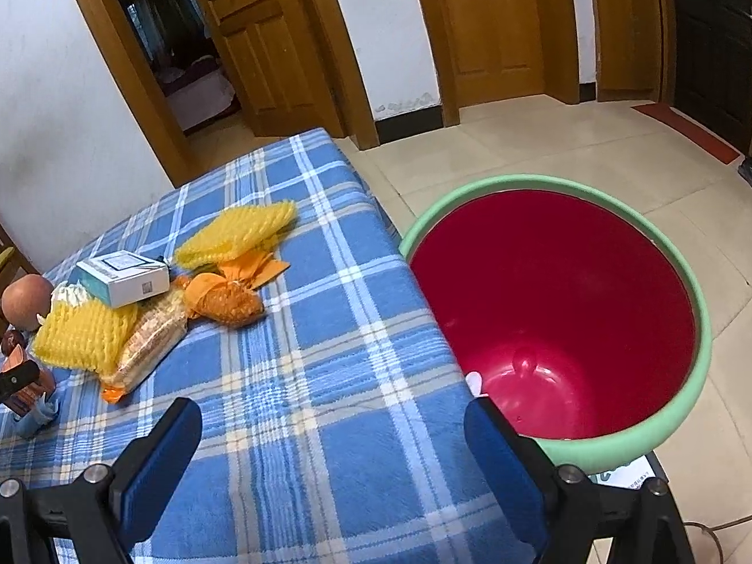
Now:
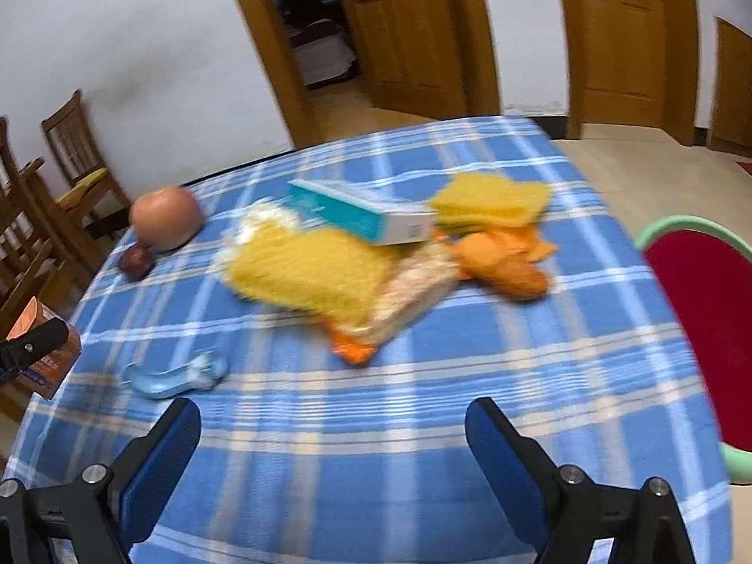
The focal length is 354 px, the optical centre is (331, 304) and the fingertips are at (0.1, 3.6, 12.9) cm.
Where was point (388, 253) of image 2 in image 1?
[131, 311]
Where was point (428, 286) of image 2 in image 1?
[159, 331]
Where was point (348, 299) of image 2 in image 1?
[95, 357]
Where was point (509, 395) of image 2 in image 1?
[218, 415]
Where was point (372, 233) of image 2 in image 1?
[109, 300]
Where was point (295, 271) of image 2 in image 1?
[66, 341]
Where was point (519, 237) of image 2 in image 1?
[243, 266]
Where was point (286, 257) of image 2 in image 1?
[64, 331]
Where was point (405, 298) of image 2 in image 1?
[141, 346]
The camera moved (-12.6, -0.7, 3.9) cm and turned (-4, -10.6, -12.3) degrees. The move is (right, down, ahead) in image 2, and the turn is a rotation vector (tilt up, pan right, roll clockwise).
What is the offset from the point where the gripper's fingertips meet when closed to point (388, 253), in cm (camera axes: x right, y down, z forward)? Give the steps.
Same point in image 1: (131, 311)
Lens distortion: too large to triangulate
Estimated depth ≈ 19.7 cm
Right of the camera = (x - centre x) * depth / focal length = (388 - 331) * 19.7 / 354 = 3.2 cm
Down from the camera = (y - centre y) * depth / focal length = (253 - 304) * 19.7 / 354 = -2.8 cm
Offset = (right, down, depth) - fingertips = (3.2, -2.8, 19.7) - (0.1, 3.6, 12.9) = (3.1, -6.4, 6.8) cm
If I closed now, would that point be between the fingertips? no
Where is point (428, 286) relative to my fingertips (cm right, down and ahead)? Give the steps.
Same point in image 1: (159, 331)
Lens distortion: too large to triangulate
Estimated depth ≈ 19.0 cm
Right of the camera ≈ 5.4 cm
Down from the camera ≈ -1.0 cm
Offset = (right, down, depth) - fingertips = (5.4, -1.0, 19.0) - (0.1, 3.6, 12.9) = (5.3, -4.6, 6.1) cm
If I closed now, would that point be between the fingertips? no
